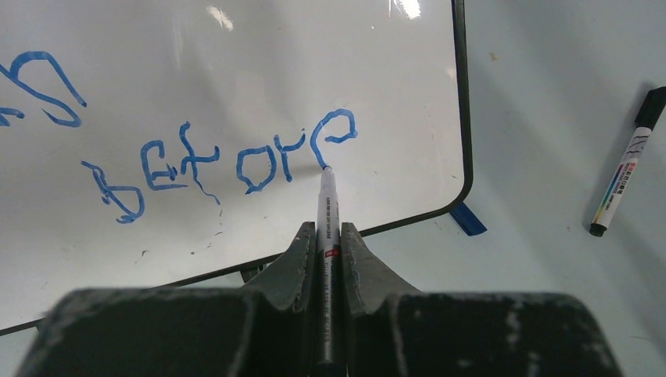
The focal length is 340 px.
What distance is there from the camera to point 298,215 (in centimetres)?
22.9

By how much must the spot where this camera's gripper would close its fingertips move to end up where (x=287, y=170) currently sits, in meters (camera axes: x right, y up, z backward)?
(-0.028, 0.031, -0.059)

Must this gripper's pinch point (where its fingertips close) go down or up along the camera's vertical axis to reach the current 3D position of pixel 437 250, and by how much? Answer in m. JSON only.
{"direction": "down", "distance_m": 0.031}

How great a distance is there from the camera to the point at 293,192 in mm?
218

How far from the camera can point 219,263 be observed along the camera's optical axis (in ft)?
0.813

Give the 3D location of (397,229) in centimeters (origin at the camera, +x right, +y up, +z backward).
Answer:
(5.1, -3.4, -27.9)

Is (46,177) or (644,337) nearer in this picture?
(46,177)

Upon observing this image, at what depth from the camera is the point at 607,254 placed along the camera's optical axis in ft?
0.884

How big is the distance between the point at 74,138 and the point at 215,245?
105 mm

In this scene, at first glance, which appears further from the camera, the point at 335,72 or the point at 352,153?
the point at 352,153

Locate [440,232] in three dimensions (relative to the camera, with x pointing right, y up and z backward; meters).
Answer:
(0.086, -0.036, -0.277)

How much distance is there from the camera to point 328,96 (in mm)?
184

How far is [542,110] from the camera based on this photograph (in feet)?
0.957

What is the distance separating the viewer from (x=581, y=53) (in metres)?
0.299

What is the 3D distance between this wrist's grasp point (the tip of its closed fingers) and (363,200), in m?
0.080

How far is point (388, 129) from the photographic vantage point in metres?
0.198

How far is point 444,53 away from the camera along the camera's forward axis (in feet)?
0.580

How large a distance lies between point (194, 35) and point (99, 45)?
4.6 cm

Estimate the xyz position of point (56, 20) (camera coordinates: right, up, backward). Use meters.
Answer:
(-0.128, 0.077, -0.153)

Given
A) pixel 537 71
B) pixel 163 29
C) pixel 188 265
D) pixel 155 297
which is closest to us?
pixel 155 297

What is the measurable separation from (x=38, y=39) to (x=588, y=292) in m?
0.388

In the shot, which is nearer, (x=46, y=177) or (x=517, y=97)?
(x=46, y=177)

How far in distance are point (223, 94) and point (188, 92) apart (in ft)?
0.059

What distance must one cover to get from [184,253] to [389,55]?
189 millimetres

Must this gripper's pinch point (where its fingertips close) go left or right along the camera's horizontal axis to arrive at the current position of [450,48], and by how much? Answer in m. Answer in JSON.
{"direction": "right", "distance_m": 0.061}

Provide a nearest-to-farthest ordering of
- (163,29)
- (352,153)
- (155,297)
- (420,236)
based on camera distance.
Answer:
(155,297)
(163,29)
(352,153)
(420,236)

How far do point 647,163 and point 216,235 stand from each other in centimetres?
35.1
